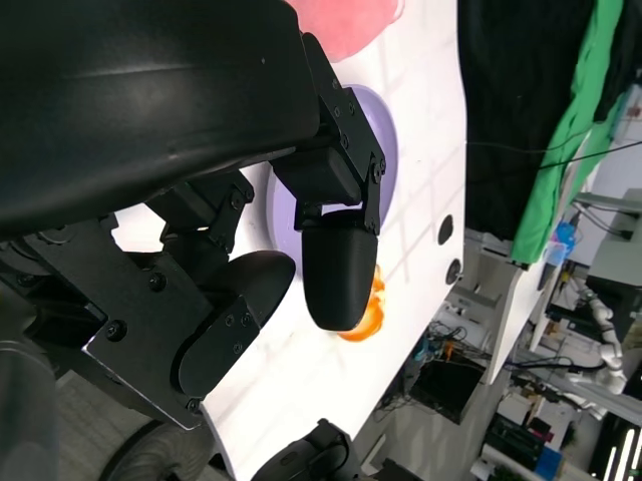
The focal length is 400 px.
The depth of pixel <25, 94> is 4.7 centimeters.
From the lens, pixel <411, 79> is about 47.6 centimeters away.
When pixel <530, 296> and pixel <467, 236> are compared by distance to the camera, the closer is pixel <467, 236>.
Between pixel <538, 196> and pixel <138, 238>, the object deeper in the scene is pixel <538, 196>.
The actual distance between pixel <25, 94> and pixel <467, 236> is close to 117.2 centimeters.
